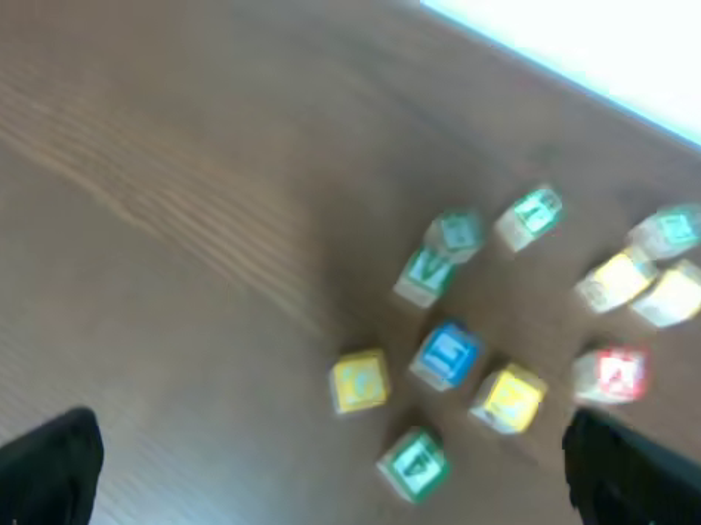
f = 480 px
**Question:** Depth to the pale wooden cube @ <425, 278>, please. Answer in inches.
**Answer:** Maybe 13.6 inches.

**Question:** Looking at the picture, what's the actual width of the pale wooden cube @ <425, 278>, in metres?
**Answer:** Looks like 0.033 metres.

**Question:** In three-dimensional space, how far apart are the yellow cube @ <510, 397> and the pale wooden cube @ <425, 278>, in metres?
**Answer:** Estimated: 0.098 metres.

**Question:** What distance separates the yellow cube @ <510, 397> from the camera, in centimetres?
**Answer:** Depth: 32.0 centimetres.

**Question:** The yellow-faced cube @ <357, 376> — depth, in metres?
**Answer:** 0.317 metres from the camera.

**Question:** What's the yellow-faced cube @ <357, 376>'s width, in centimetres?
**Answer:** That'd be about 3.6 centimetres.

